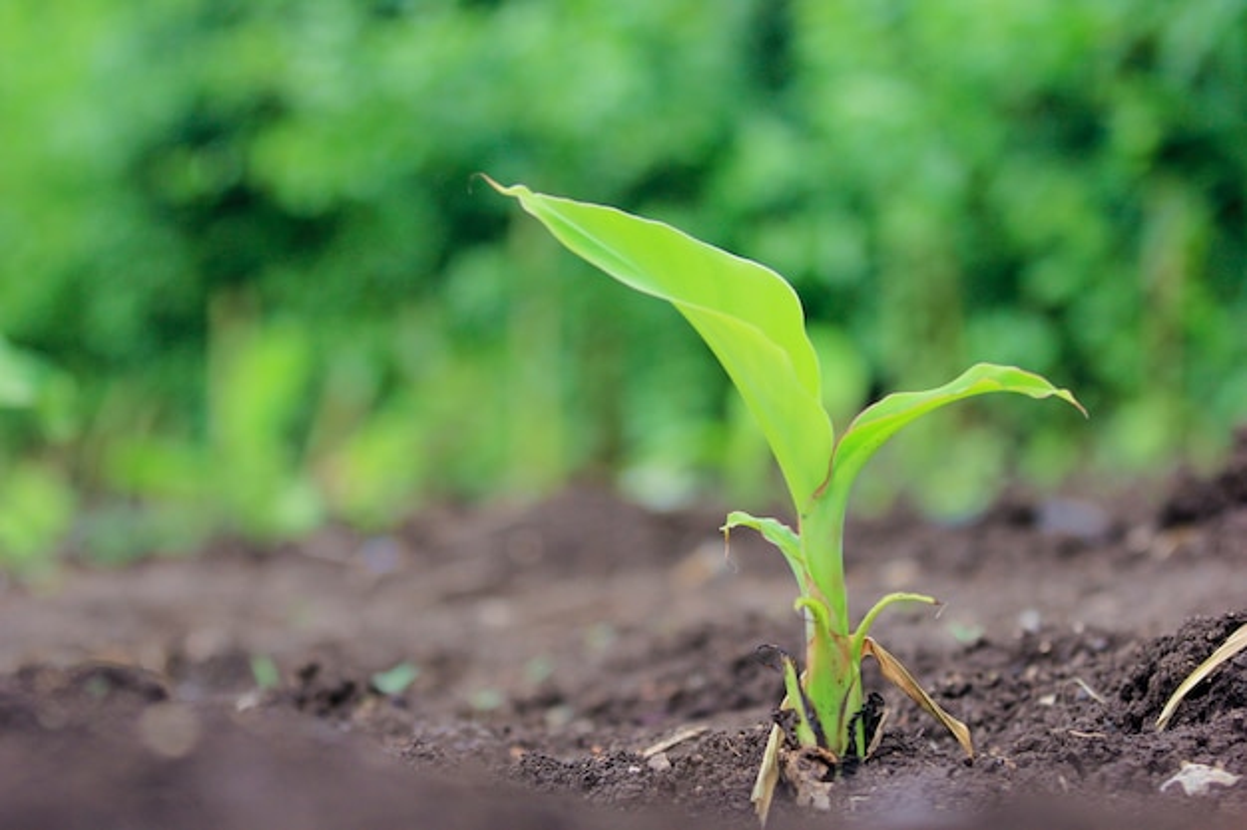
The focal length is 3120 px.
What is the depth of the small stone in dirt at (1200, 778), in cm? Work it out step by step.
Edge pixels: (1159, 789), (1240, 776)
Actual span ≈ 3.8 cm
Span in the image = √((1240 − 1159)² + (789 − 776)²) = 82 px
Depth = focal length × actual span ÷ span in the image = 3120 × 3.8 ÷ 82 = 144.6 cm
